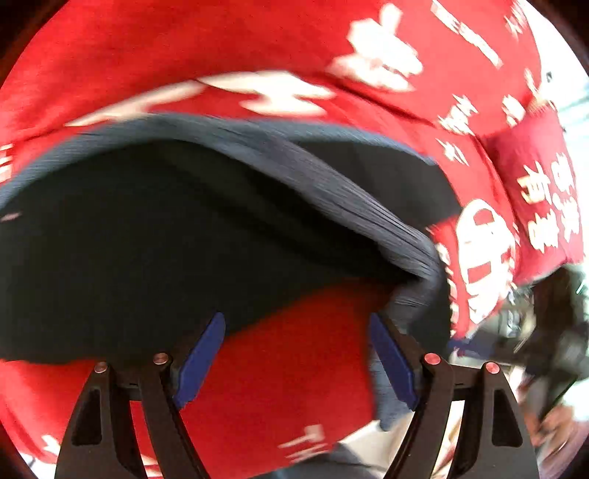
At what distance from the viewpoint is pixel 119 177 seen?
16.2cm

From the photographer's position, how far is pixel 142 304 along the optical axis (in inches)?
6.09

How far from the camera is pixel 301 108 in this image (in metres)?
0.25

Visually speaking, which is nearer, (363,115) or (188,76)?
(188,76)

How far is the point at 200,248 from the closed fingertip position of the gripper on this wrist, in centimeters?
10.1

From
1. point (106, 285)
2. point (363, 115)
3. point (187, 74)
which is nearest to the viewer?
point (106, 285)

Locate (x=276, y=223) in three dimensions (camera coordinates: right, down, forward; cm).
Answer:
(-1.8, -2.4, 20.1)

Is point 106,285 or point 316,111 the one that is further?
point 316,111

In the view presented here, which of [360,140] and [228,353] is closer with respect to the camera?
[228,353]

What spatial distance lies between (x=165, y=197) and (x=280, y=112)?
168mm

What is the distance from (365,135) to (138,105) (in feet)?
1.00

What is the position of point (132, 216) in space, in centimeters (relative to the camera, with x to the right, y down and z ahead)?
(-14.6, -3.1, 16.2)

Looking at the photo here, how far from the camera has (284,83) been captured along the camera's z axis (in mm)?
248

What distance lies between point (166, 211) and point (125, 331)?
4.46 inches

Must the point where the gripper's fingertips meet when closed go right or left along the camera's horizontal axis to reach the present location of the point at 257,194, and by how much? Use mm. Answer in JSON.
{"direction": "left", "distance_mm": 35}

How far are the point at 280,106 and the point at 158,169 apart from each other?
0.16m

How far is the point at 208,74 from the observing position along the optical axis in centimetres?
21.2

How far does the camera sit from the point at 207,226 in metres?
0.18

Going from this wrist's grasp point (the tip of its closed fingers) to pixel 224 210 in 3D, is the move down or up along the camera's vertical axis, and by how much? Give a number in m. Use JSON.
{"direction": "up", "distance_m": 0.070}

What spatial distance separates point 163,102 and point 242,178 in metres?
0.16

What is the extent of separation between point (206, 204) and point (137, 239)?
2.78 inches

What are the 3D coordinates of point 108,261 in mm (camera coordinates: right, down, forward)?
(-164, 9, 148)

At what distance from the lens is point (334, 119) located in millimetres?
264

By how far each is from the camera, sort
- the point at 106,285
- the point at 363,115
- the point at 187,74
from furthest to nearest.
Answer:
the point at 363,115 → the point at 187,74 → the point at 106,285

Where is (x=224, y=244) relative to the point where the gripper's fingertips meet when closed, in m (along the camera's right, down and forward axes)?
(-0.061, -0.040, 0.056)

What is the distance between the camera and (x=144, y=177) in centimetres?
17.2

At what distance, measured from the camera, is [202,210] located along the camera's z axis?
0.604ft
